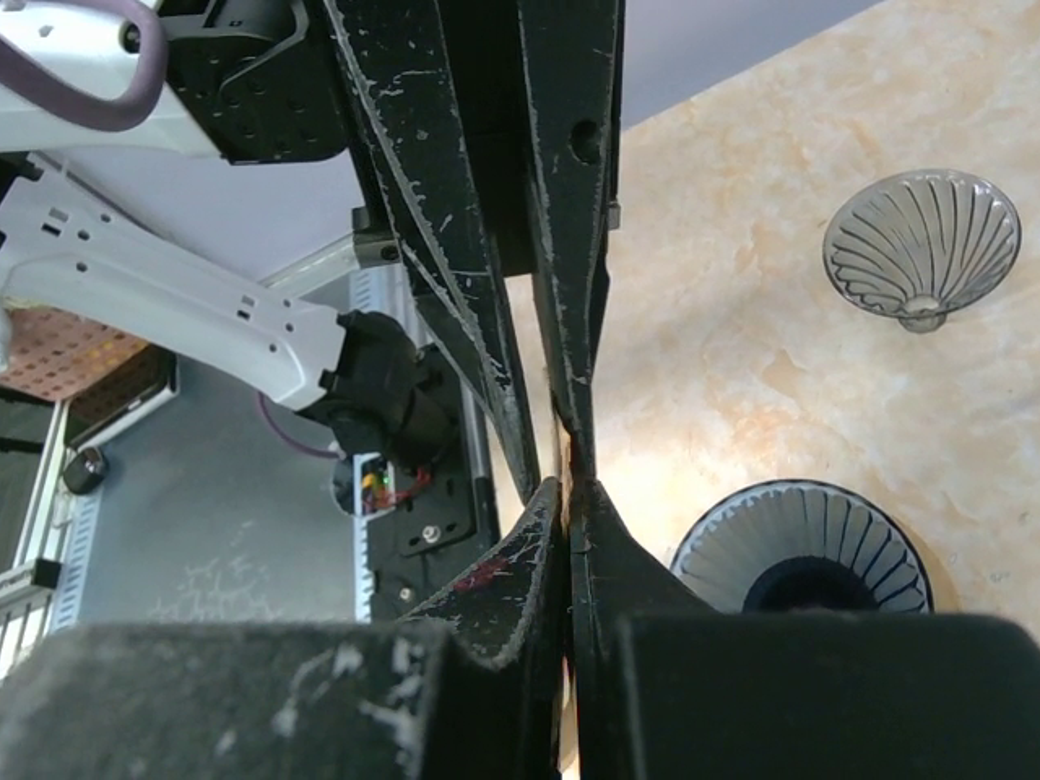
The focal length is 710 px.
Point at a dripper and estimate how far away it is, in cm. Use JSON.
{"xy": [801, 553], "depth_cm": 30.6}
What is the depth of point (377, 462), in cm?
62.7
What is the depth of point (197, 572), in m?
0.655
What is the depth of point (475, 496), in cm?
56.5
